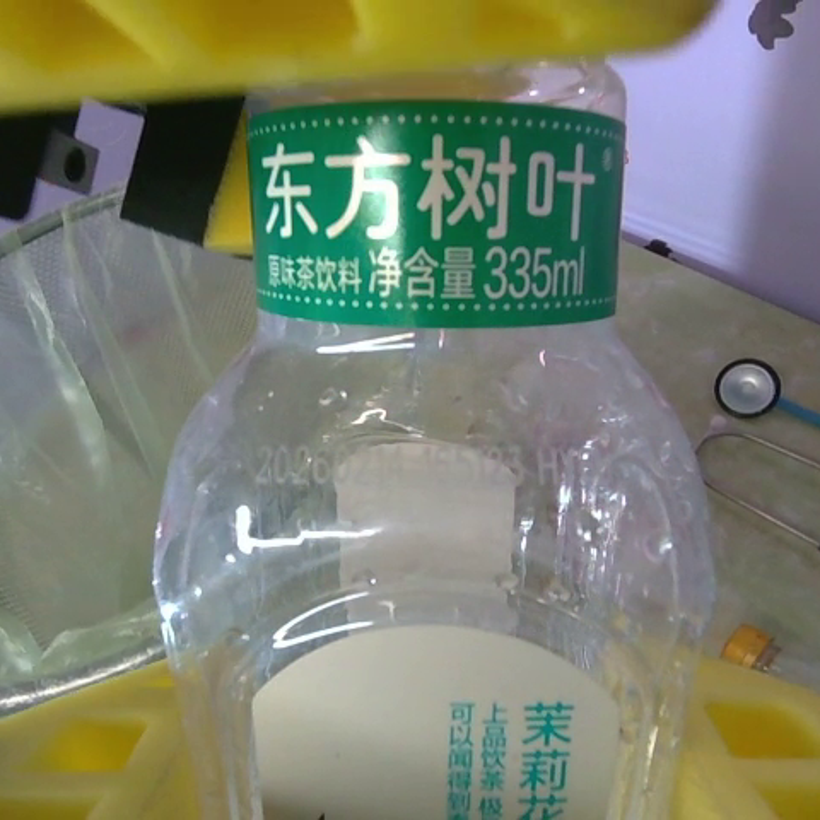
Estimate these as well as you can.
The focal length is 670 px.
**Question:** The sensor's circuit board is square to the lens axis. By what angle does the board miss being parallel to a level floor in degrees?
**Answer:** 40 deg

